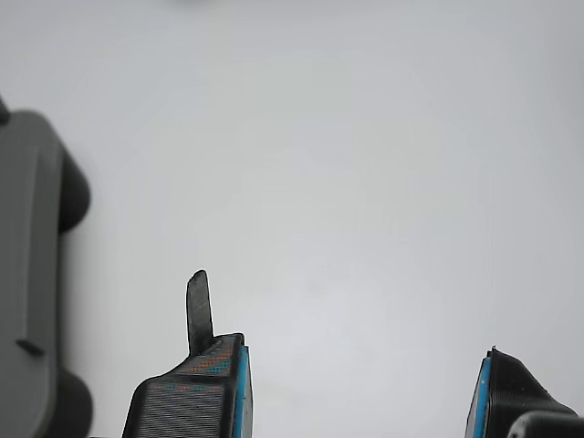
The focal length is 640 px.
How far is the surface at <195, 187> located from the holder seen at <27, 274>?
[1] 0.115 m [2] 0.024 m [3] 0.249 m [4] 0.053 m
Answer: 1
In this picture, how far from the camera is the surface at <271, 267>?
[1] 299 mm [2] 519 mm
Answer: 1
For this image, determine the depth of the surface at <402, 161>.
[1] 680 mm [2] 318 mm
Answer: 2
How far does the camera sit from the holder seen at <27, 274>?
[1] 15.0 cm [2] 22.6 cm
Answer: 2
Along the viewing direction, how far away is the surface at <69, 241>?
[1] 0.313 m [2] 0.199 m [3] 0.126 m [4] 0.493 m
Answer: 1
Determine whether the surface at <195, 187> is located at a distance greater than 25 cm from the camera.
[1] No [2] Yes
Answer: 2
